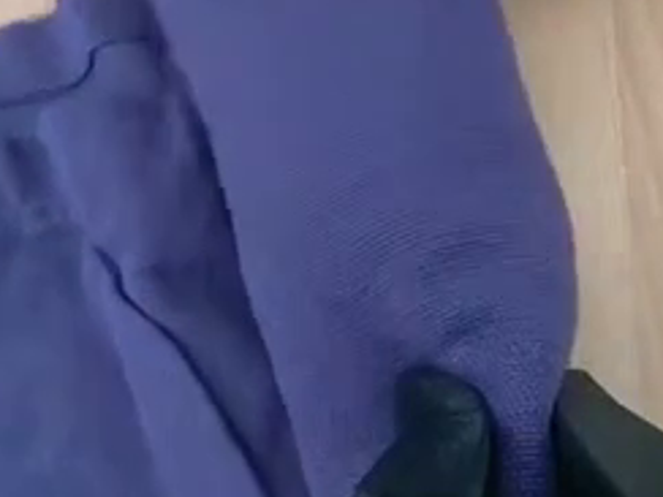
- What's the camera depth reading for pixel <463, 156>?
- That's 11.6 centimeters.
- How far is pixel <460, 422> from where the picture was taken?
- Roughly 8.6 centimeters from the viewpoint.
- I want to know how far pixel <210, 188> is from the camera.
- Somewhere near 13.6 centimeters.
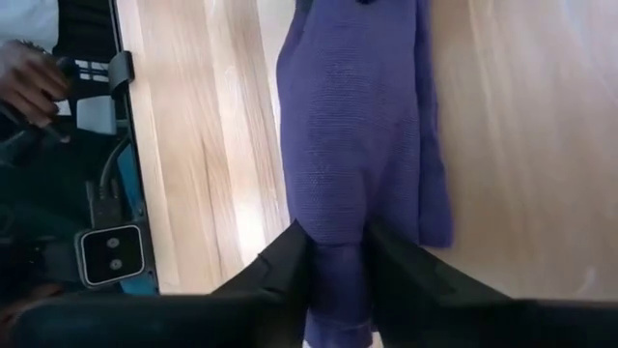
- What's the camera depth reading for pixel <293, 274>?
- That's 6.6 centimeters.
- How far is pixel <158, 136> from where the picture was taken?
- Roughly 24.1 centimeters from the viewpoint.
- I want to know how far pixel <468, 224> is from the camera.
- Somewhere near 9.9 centimeters.
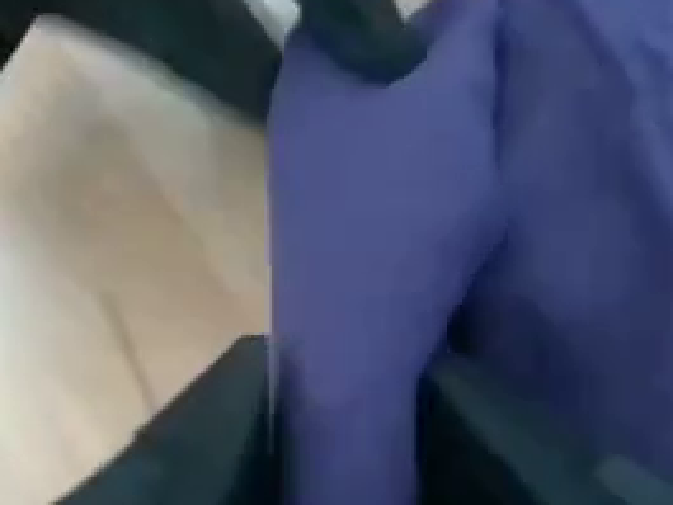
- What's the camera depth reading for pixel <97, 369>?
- That's 15.7 centimeters.
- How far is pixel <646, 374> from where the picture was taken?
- Roughly 10.9 centimeters from the viewpoint.
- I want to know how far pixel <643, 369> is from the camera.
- Somewhere near 10.9 centimeters.
